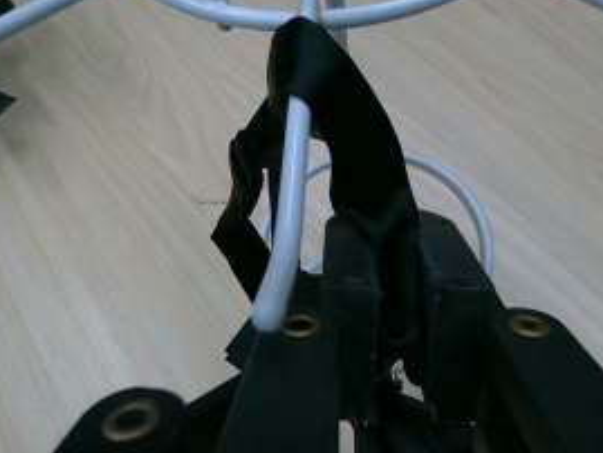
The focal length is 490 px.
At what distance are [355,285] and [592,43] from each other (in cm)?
33.9

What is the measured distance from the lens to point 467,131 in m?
0.304

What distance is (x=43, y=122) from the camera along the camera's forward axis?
36.3 centimetres

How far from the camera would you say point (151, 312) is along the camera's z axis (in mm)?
284

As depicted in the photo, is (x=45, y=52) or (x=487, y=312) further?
(x=45, y=52)

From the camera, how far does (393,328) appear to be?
0.088 metres

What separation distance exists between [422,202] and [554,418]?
0.795ft

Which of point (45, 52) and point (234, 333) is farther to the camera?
point (45, 52)

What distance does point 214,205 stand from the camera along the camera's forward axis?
1.014 ft

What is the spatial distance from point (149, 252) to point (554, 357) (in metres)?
0.270

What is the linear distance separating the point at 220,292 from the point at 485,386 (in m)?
0.224

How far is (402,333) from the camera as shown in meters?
0.088

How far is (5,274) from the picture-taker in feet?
1.018

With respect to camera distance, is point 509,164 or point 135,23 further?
point 135,23

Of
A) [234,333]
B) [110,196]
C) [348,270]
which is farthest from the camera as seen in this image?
[110,196]

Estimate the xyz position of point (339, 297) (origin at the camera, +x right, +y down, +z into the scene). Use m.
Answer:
(0.006, 0.011, 0.077)

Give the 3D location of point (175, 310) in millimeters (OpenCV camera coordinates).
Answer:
(-70, 47, 283)

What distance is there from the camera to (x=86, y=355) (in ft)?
0.917

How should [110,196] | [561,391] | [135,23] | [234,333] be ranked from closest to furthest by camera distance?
[561,391] → [234,333] → [110,196] → [135,23]

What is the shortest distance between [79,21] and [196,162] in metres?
0.185

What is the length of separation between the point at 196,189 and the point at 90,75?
0.142m

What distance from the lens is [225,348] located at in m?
0.269

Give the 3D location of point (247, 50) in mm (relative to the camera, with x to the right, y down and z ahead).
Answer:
(-39, -130, 361)
